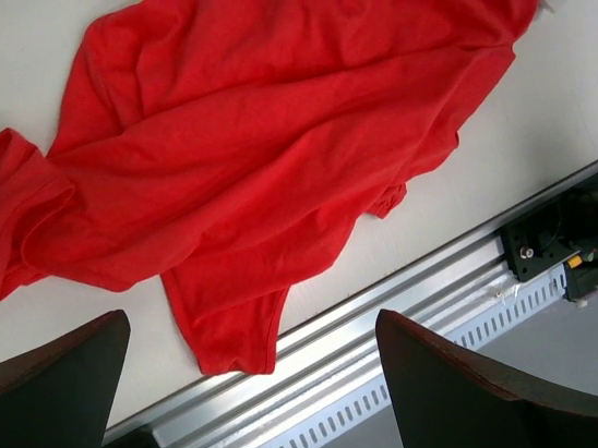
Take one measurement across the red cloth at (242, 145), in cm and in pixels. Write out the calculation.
Real span ≈ 25.6 cm
Edge pixels: (93, 24), (348, 232)
Apparent span = √((348 − 93)² + (232 − 24)²) = 329 px
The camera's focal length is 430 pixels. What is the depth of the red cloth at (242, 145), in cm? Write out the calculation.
Distance from the camera = focal length × real span / apparent span = 430 × 25.6 / 329 = 33.5 cm
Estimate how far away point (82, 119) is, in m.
0.32
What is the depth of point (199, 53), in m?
0.32
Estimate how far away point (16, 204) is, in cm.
28.8
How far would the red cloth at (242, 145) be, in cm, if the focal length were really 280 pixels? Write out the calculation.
Distance from the camera = focal length × real span / apparent span = 280 × 25.6 / 329 = 21.8 cm
